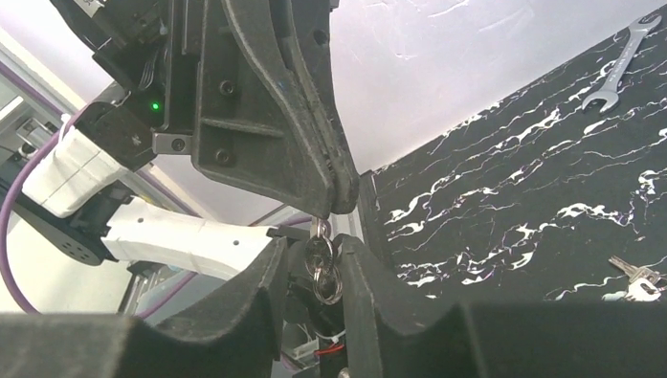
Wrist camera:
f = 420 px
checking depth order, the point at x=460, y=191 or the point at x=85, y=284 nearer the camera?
The point at x=460, y=191.
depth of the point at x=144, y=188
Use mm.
About 668 mm.
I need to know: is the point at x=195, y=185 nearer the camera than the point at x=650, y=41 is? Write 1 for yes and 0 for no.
0
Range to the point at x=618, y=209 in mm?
About 410 mm.
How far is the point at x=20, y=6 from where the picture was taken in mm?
About 557 mm.
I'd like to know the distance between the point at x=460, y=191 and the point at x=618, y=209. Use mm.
About 180 mm.
